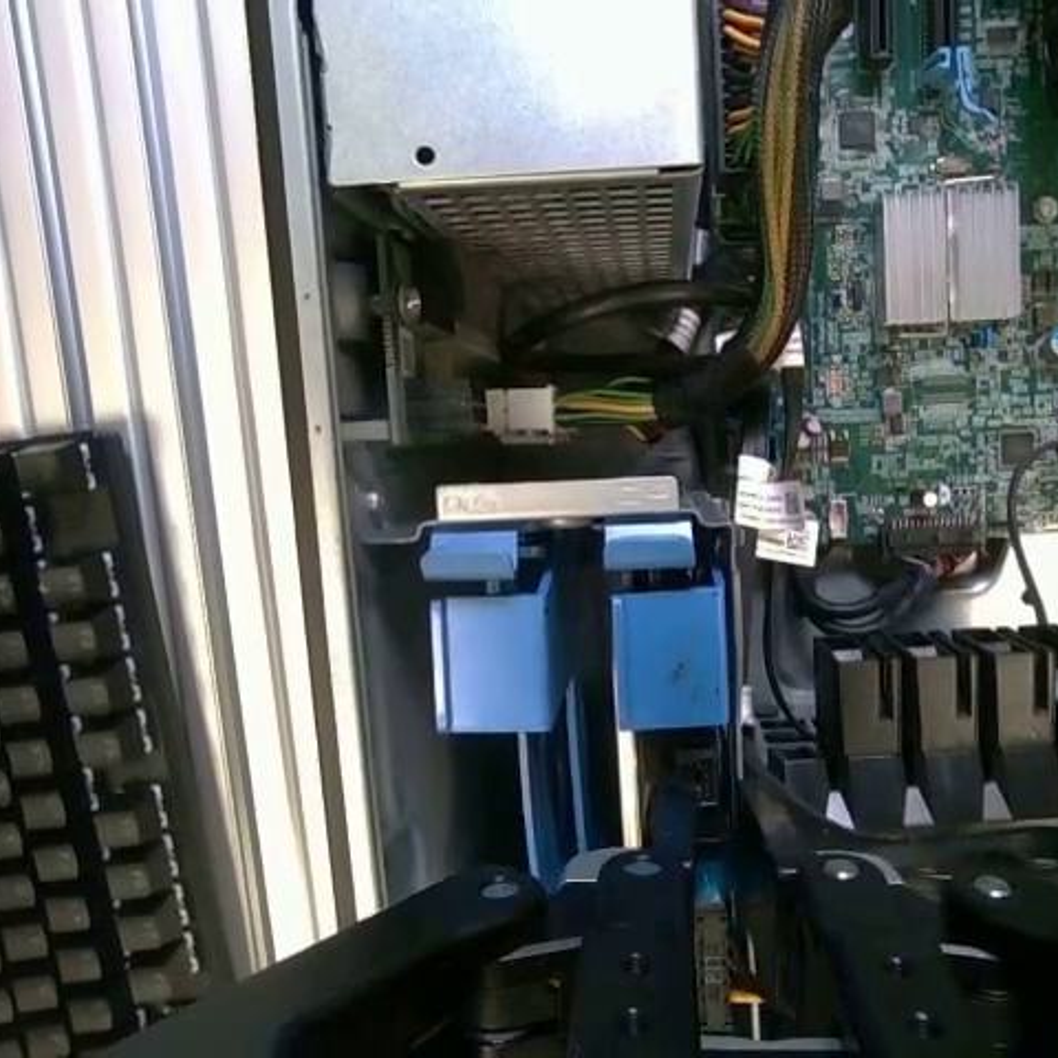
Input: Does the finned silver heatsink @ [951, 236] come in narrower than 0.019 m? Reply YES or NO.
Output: NO
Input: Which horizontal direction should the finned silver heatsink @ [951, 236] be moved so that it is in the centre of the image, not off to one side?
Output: left
